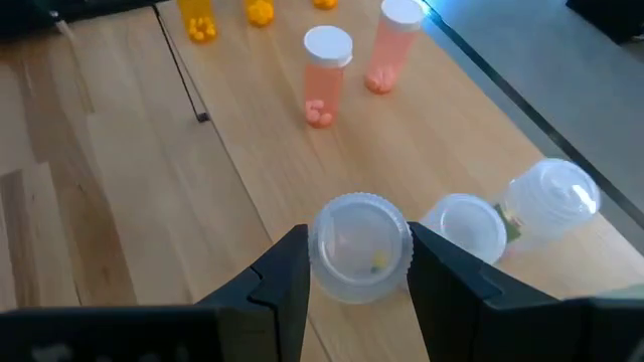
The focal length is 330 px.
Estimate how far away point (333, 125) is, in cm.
22.3
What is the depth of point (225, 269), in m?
0.310
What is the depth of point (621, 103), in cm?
174.7
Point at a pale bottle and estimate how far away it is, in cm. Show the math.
Position in the image: (361, 246)
Opposite edges: (360, 192), (360, 303)
Span in the image = 303 − 192 = 111 px
Actual span ≈ 3.3 cm
Distance from the camera = focal length × actual span / span in the image = 330 × 3.3 / 111 = 9.8 cm
